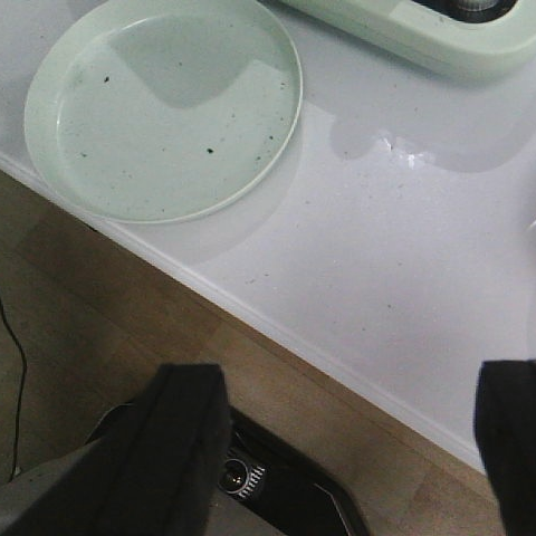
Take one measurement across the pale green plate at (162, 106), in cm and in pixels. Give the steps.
True span ~ 18.0 cm
Opposite edges: (26, 111), (298, 111)
Span in the image = 298 - 26 = 272 px
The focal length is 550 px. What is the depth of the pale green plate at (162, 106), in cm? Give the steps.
Distance = focal length * true span / span in the image = 550 * 18.0 / 272 = 36.4 cm
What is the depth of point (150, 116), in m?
0.38
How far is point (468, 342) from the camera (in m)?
0.32
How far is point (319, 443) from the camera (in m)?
1.07
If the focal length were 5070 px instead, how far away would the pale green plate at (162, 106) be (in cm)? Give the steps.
Distance = focal length * true span / span in the image = 5070 * 18.0 / 272 = 335.5 cm
